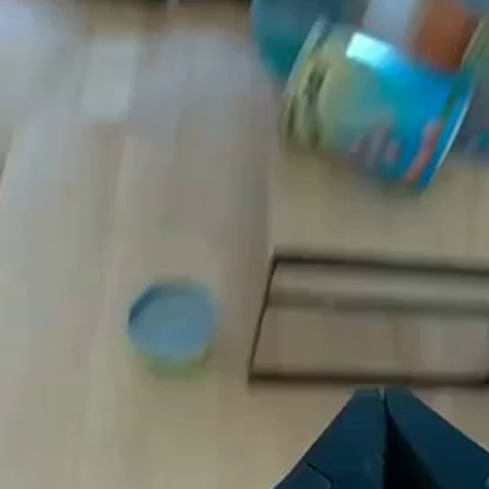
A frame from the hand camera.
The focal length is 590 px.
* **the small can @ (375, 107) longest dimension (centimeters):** 10.0
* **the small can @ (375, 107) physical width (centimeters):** 6.7
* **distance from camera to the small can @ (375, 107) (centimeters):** 33.2
